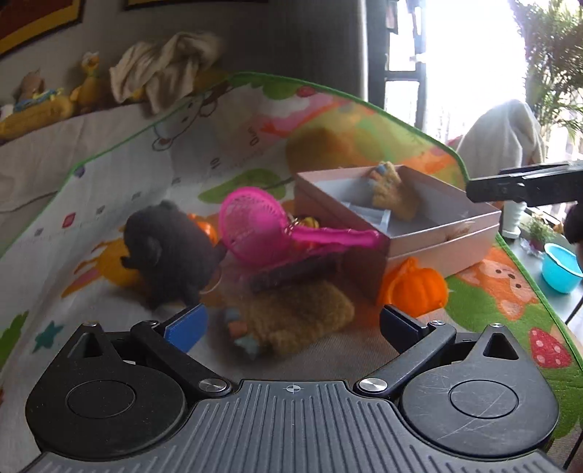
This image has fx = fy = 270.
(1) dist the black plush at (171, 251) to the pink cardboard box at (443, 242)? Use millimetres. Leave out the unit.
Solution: 236
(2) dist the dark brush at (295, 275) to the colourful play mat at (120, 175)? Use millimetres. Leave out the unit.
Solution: 621
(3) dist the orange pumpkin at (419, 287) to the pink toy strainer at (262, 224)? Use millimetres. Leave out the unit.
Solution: 159
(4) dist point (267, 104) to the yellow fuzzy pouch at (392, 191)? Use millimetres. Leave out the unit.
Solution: 344
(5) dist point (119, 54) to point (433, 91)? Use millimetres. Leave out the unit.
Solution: 2775
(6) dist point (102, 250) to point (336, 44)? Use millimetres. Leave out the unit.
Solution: 909
